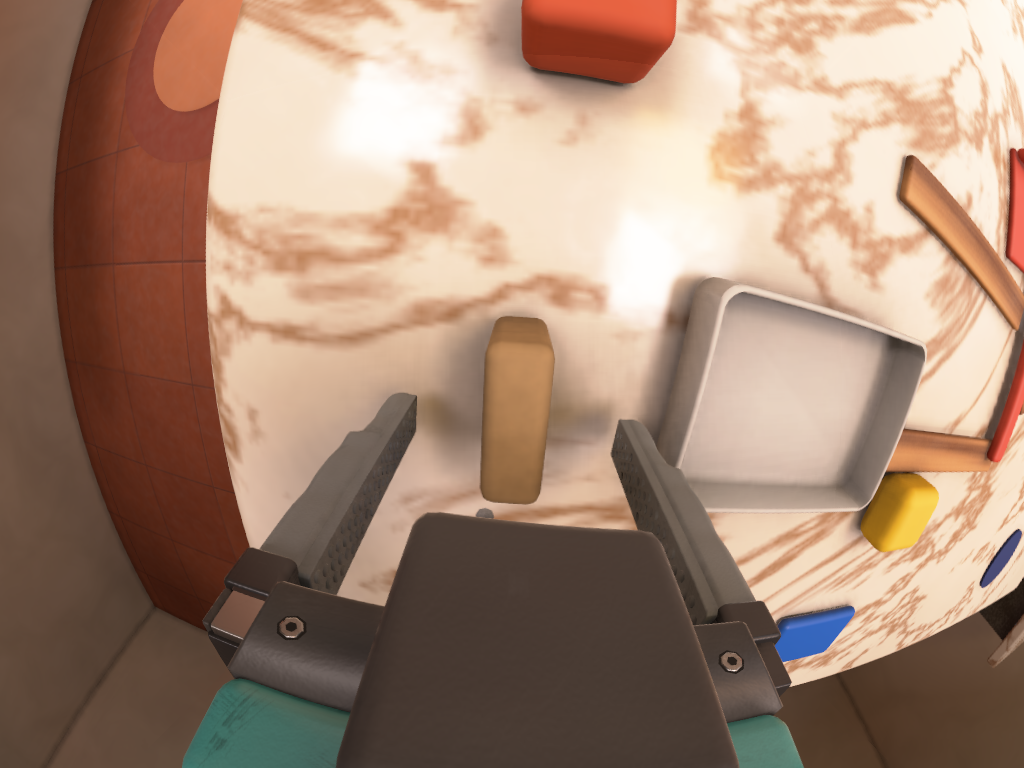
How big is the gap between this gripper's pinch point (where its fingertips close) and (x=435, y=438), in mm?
46

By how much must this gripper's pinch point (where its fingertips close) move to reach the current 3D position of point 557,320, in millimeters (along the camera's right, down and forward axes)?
(17, -43, 5)

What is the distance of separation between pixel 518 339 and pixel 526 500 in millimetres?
57

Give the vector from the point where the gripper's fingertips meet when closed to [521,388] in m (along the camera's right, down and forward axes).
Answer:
(0.001, -0.015, -0.038)

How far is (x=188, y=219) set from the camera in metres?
0.959

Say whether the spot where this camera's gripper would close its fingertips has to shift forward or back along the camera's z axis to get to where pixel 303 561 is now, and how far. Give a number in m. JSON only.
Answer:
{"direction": "back", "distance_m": 0.094}

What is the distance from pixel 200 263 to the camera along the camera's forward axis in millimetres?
1008

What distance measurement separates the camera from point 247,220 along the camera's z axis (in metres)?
0.158

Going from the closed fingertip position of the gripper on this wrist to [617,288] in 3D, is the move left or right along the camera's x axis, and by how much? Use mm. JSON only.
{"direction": "right", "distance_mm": 42}

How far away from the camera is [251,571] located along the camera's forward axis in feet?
0.210

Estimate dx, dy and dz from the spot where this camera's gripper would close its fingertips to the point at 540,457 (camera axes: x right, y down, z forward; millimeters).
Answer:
(8, 8, -28)

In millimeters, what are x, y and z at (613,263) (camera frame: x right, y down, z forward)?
(41, -49, 163)

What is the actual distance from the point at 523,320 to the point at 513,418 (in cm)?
4.5

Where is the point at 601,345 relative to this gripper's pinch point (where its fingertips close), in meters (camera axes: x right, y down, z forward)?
(0.036, -0.033, 0.008)

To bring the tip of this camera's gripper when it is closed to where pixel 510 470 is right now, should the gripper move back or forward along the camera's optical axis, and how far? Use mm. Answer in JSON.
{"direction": "back", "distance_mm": 28}

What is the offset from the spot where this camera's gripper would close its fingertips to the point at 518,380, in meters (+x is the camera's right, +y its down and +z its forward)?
(0.000, -0.018, -0.039)

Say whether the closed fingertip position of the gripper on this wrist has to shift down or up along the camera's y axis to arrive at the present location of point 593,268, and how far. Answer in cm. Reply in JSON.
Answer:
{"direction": "up", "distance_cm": 6.4}

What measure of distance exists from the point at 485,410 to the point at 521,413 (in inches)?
0.46

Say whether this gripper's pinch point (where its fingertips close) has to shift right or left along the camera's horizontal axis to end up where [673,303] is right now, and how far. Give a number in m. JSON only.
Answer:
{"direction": "right", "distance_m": 0.067}

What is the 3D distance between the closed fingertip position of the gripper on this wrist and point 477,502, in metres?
0.059
